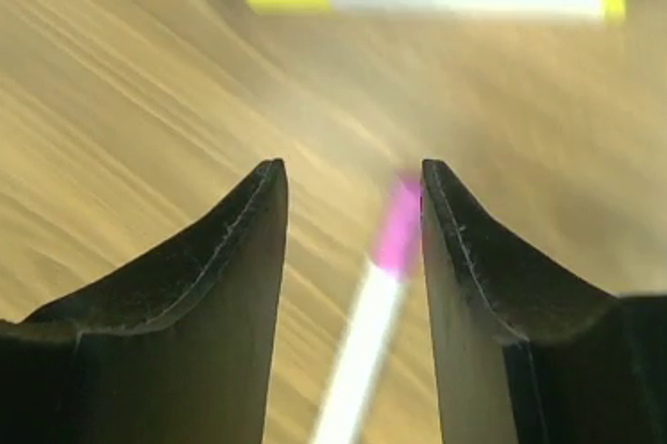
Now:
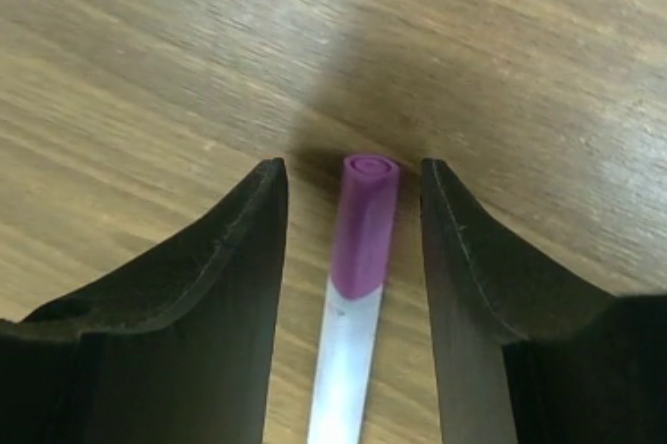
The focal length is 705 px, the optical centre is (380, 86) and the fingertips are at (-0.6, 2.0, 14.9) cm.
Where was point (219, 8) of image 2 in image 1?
[342, 71]
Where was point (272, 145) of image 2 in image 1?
[354, 164]
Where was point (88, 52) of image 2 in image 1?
[242, 79]
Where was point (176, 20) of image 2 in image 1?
[311, 73]
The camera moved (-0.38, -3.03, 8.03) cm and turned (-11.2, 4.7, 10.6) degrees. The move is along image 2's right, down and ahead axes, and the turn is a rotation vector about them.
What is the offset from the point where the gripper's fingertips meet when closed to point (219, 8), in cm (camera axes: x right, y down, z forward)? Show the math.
Match in image 1: (342, 71)
Lens distortion: small
Corrected for the turn = (342, 71) rotated by (11.2, -4.7, -10.6) degrees = (267, -56)
Parallax in y = -56 − 8 = -64 px
Pixels from centre = -56 − 86 = -142 px
Depth = (focal length × move down − pixels from centre × move ahead) / parallax = (705 × (-3.03) − (-142) × 8.03) / (-64) = (-2136.15 − (-1140.26)) / (-64) = -995.89 / (-64) = 15.6 cm
Right of the camera = (x − centre x) × depth / focal length = (219 − 380) × 15.6 / 705 = -3.6 cm
Down from the camera = (y − centre y) × depth / focal length = (8 − 86) × 15.6 / 705 = -1.7 cm
From the fingertips = (right, down, depth) − fingertips = (-3.6, -1.7, 15.6) − (-0.6, 2.0, 14.9) = (-3.0, -3.7, 0.7) cm
Would the fingertips close on that exact spot? no
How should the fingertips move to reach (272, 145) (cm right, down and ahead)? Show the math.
Match in image 1: (354, 164)
Lens distortion: small
Corrected for the turn = (354, 164) rotated by (11.2, -4.7, -10.6) degrees = (298, 35)
Parallax in y = 35 − 145 = -110 px
Pixels from centre = 35 − 86 = -51 px
Depth = (focal length × move down − pixels from centre × move ahead) / parallax = (705 × (-3.03) − (-51) × 8.03) / (-110) = (-2136.15 − (-409.53)) / (-110) = -1726.62 / (-110) = 15.7 cm
Right of the camera = (x − centre x) × depth / focal length = (272 − 380) × 15.7 / 705 = -2.4 cm
Down from the camera = (y − centre y) × depth / focal length = (145 − 86) × 15.7 / 705 = 1.3 cm
From the fingertips = (right, down, depth) − fingertips = (-2.4, 1.3, 15.7) − (-0.6, 2.0, 14.9) = (-1.8, -0.7, 0.8) cm
Would the fingertips close on that exact spot? maybe
